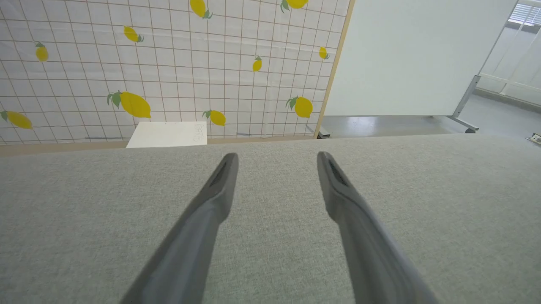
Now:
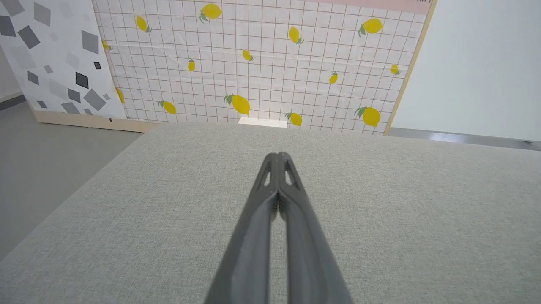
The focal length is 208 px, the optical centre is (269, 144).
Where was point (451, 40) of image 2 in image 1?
[371, 22]
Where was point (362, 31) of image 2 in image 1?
[284, 5]
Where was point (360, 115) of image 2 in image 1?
[291, 106]
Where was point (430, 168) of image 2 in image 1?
[420, 199]
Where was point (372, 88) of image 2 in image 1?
[301, 75]
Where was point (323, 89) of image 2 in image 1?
[246, 78]
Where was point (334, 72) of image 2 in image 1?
[258, 57]
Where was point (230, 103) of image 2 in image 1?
[118, 104]
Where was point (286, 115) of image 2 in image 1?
[204, 113]
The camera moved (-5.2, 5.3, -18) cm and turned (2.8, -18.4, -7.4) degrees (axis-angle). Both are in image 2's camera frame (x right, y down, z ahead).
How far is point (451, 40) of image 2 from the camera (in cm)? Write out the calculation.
Same point in image 1: (371, 22)
Lens distortion: too large to triangulate
Depth by eye ≈ 90.7 cm
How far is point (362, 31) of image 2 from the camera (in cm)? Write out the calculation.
Same point in image 1: (284, 5)
Lens distortion: small
Corrected for the turn = (284, 5) rotated by (-2.8, 18.4, 7.4) degrees = (372, 15)
Shift in y = 15 - 31 = -16 px
Pixels from centre = 15 - 144 = -129 px
Depth = (focal length × move down - pixels from centre × move ahead) / shift = (208 × 5.3 - (-129) × (-18)) / (-16) = (1102.4 - 2322) / (-16) = -1219.6 / (-16) = 76.2 cm
